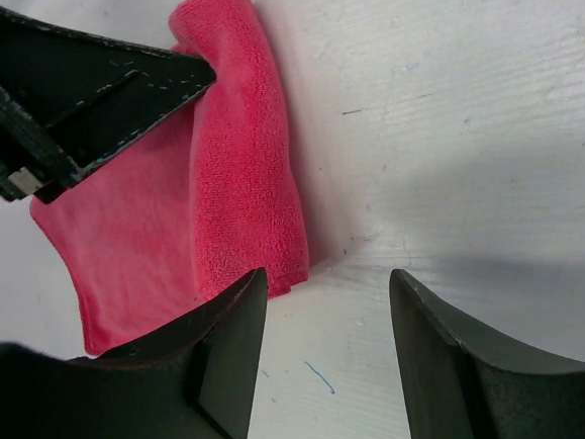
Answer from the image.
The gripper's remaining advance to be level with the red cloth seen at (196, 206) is 4.6 centimeters.
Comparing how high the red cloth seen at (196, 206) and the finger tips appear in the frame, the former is higher.
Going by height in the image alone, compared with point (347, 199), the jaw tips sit lower.
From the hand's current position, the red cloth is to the left.
